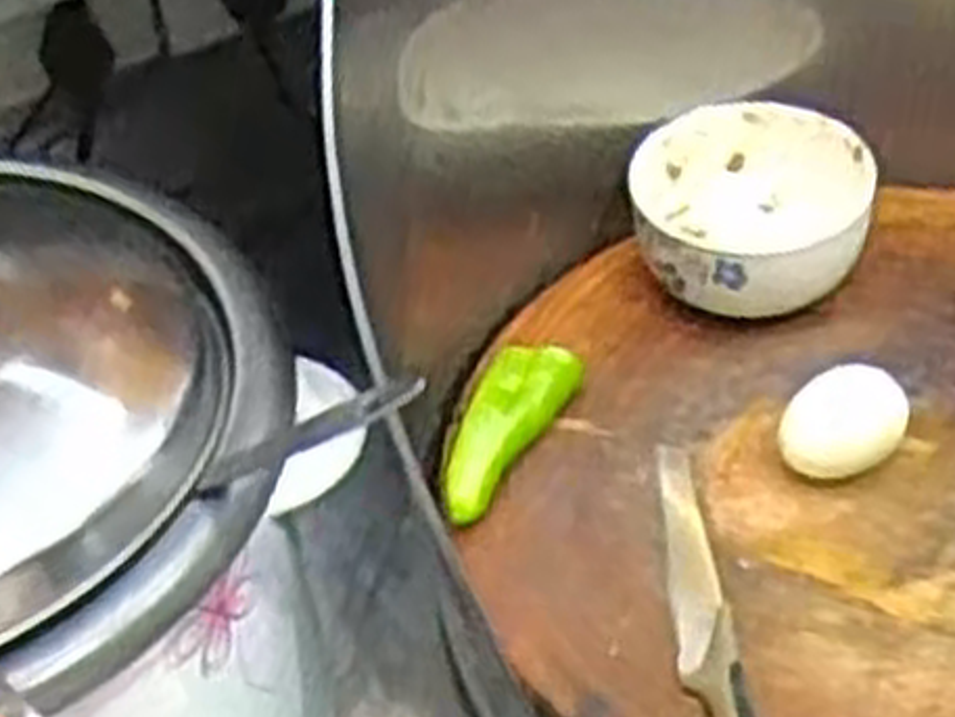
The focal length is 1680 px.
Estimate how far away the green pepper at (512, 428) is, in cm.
70.3
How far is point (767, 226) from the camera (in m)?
0.730
